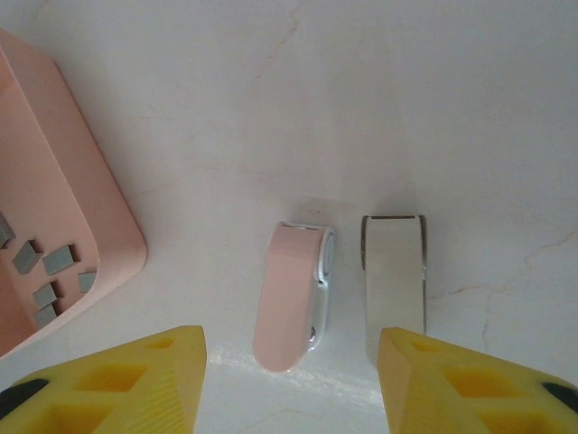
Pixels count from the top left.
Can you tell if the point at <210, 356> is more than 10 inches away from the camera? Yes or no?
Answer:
No
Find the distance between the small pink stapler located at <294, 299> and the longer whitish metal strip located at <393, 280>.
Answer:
About 1.6 inches
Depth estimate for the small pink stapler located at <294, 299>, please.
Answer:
About 5.9 inches
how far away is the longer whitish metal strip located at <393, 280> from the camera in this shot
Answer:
About 5.4 inches
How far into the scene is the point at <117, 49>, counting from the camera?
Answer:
About 8.7 inches
